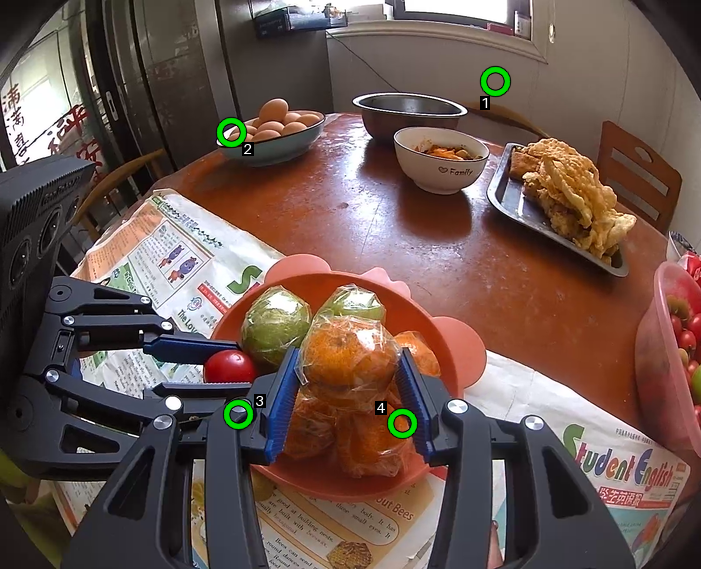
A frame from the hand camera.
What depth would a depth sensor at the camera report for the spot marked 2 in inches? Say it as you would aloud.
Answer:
Fifteen inches
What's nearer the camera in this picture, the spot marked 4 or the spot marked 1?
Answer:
The spot marked 4
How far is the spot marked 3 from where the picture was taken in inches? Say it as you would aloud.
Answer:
Three inches
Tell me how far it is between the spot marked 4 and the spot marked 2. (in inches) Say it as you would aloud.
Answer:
Nineteen inches
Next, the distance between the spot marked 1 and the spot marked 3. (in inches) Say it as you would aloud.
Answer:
Forty-six inches
